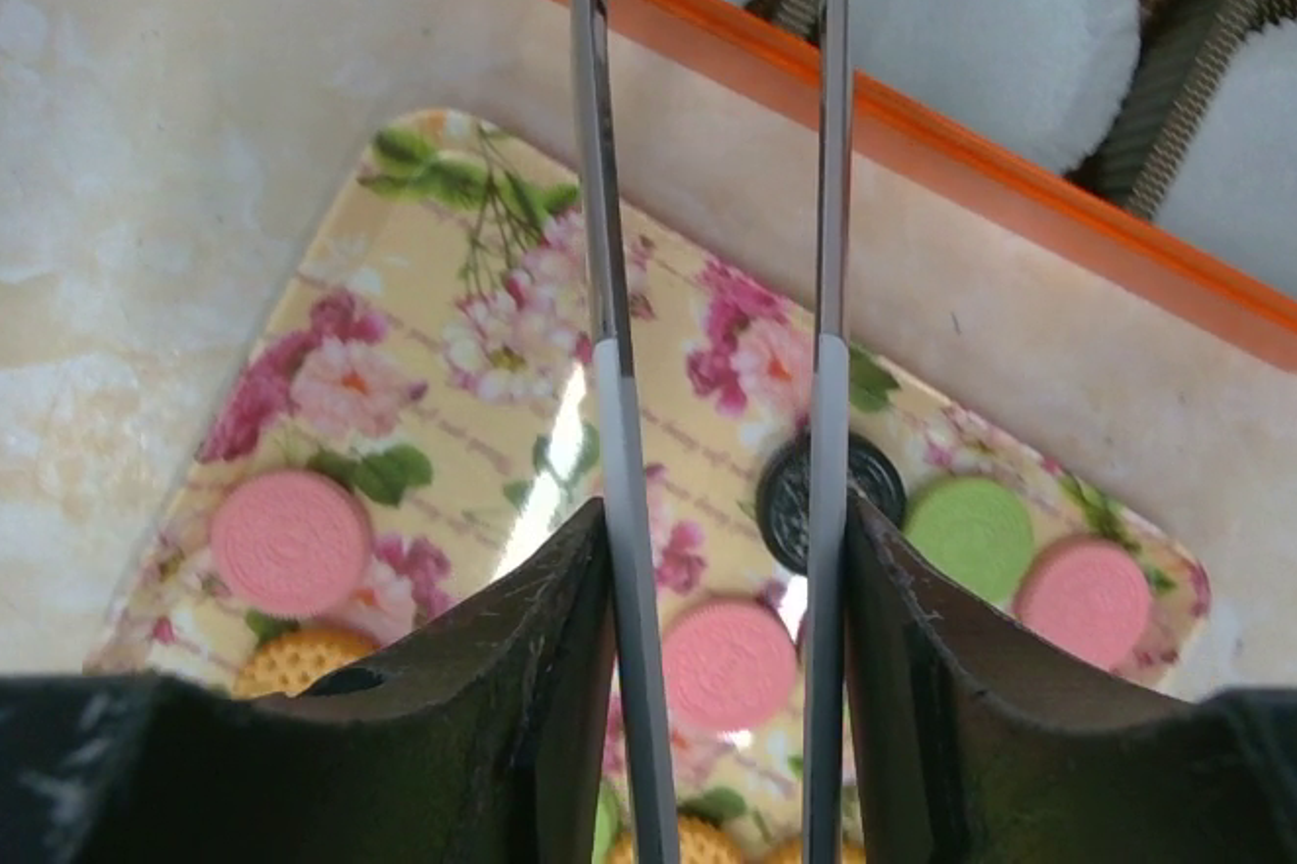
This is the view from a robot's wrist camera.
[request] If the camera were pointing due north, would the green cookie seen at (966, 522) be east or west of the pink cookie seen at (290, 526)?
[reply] East
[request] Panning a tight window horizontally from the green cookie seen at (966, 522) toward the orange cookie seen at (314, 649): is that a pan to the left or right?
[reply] Left
